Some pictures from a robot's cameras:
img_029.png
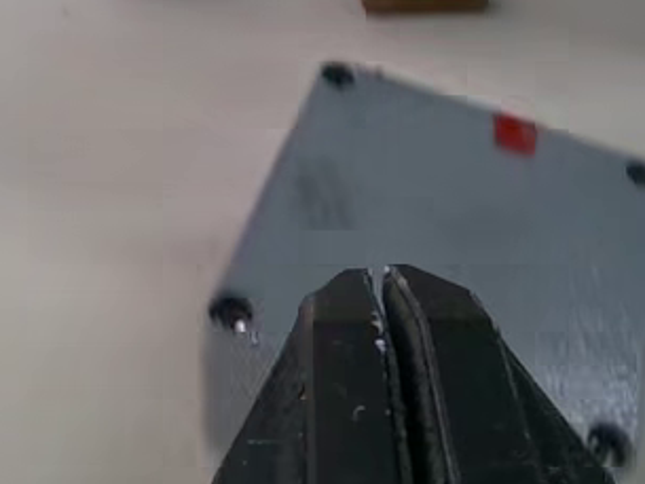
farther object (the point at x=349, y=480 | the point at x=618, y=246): point at x=618, y=246
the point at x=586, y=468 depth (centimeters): 6.4
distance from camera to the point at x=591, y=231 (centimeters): 15.5
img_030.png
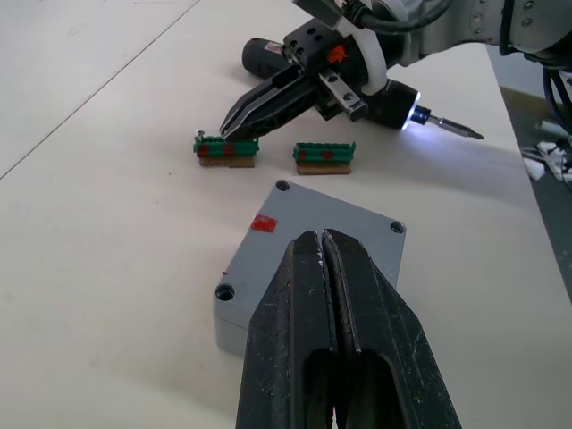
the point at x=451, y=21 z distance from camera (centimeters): 22.9
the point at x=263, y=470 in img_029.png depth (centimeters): 6.5
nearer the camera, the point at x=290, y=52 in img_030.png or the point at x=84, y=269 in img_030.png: point at x=84, y=269 in img_030.png
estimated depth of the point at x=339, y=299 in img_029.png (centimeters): 8.3
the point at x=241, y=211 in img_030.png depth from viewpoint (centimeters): 23.0
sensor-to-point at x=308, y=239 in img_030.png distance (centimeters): 8.8
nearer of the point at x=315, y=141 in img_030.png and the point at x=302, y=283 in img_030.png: point at x=302, y=283 in img_030.png
